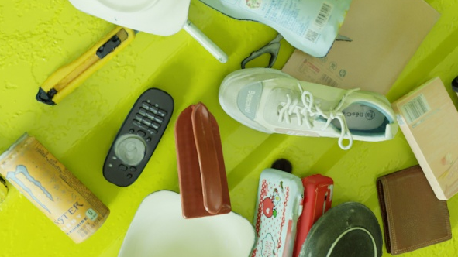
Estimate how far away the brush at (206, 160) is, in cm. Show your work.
Opposite edges: (192, 104), (207, 216)
Actual span across the line of sight ≈ 14.5 cm
Span in pixels = √((207 - 192)² + (216 - 104)²) = 113 px
Focal length ≈ 710 px
Depth = focal length × actual span / span in pixels = 710 × 14.5 / 113 = 91.1 cm
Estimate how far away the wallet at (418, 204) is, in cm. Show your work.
Opposite edges: (402, 168), (422, 248)
Actual span across the line of sight ≈ 11.9 cm
Span in pixels = √((422 - 402)² + (248 - 168)²) = 82 px
Depth = focal length × actual span / span in pixels = 710 × 11.9 / 82 = 103.0 cm
